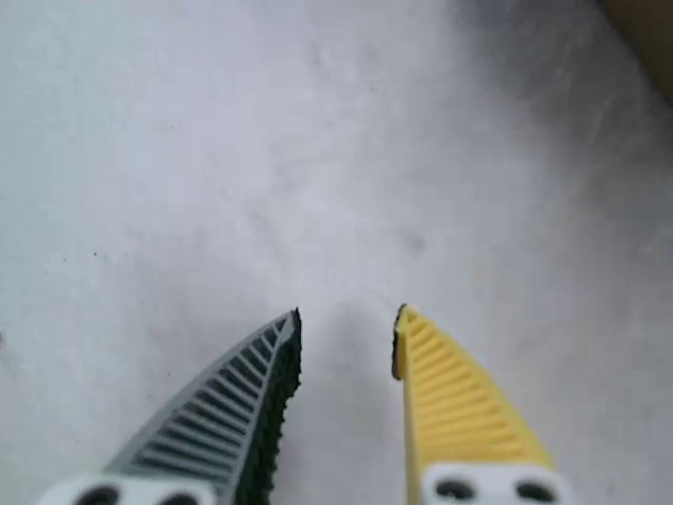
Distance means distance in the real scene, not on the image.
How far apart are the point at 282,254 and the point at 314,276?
0.019m

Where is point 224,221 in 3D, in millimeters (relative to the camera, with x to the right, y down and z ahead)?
(-53, -15, 223)

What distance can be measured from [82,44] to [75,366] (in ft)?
0.631

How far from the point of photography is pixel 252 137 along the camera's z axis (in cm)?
22.3

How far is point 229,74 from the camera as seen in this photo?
23.7 cm

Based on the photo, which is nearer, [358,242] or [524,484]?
[524,484]

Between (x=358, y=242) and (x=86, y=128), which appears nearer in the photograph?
(x=358, y=242)

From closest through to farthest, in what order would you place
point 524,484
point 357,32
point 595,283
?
point 524,484, point 595,283, point 357,32

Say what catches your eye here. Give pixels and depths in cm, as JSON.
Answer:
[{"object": "bare counter", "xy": [210, 159], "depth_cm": 22.9}]

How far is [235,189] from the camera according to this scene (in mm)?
223

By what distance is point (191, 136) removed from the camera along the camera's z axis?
0.237 m

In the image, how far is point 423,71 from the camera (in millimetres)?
198

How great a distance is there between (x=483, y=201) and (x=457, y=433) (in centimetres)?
10.7

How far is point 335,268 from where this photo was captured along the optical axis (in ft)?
0.642

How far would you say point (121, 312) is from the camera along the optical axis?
0.231 meters

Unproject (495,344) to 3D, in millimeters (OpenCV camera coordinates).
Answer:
(55, 32, 167)

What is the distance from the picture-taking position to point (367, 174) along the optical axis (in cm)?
19.8

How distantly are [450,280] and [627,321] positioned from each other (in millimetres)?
58
